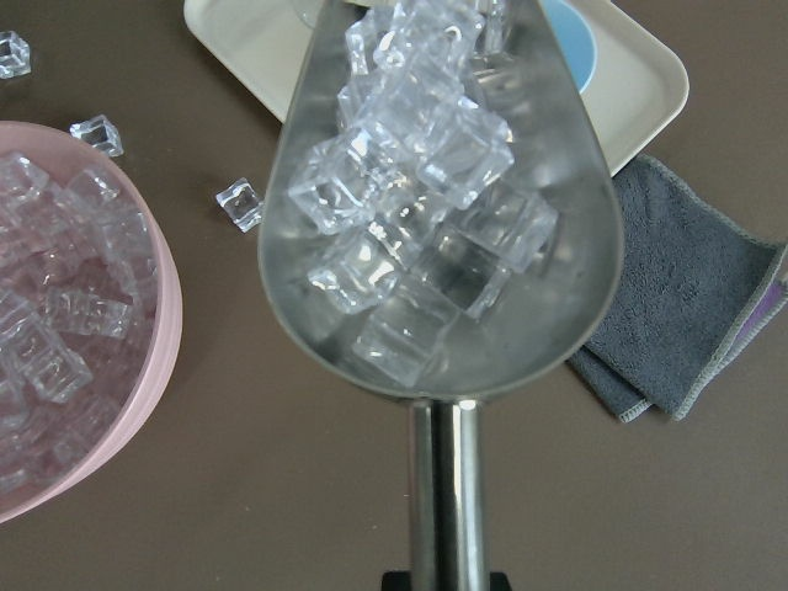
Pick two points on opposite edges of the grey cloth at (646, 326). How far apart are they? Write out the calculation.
Actual size ≈ 14.5 cm
Opposite edges: (600, 401), (719, 212)
Apparent size = √((719 - 600)² + (401 - 212)²) = 223 px
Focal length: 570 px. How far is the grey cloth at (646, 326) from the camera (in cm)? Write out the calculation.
Depth = focal length · actual size / apparent size = 570 · 14.5 / 223 = 37.1 cm
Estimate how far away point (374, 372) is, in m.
0.15
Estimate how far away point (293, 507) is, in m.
0.33
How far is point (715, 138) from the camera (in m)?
0.38
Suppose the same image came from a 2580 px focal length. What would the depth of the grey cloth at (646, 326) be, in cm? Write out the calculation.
Depth = focal length · actual size / apparent size = 2580 · 14.5 / 223 = 167.8 cm
